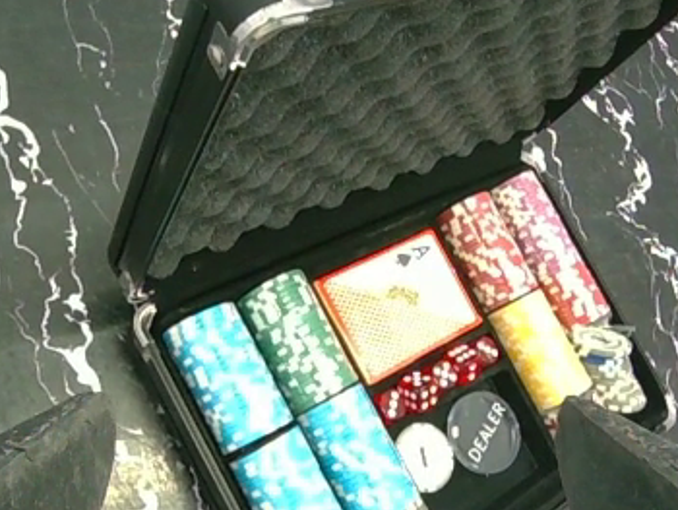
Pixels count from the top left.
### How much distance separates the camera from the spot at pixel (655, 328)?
0.562 metres.

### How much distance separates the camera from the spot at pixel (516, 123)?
0.488 metres.

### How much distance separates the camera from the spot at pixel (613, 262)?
0.568 metres.

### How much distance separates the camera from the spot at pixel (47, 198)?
0.408 metres.

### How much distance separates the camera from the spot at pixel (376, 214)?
0.446 metres.

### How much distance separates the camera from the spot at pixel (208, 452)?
0.357 metres.

